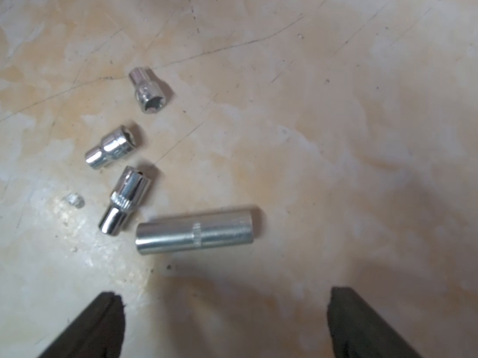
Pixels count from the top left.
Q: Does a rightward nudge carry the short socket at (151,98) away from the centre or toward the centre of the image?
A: Toward the centre.
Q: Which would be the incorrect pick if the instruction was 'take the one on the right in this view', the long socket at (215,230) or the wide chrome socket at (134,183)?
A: The wide chrome socket.
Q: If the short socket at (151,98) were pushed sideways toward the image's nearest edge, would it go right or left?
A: Left.
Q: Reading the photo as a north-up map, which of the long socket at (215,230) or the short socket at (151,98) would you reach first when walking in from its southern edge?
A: The long socket.
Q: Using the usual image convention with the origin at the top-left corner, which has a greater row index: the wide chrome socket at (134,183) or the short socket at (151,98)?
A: The wide chrome socket.
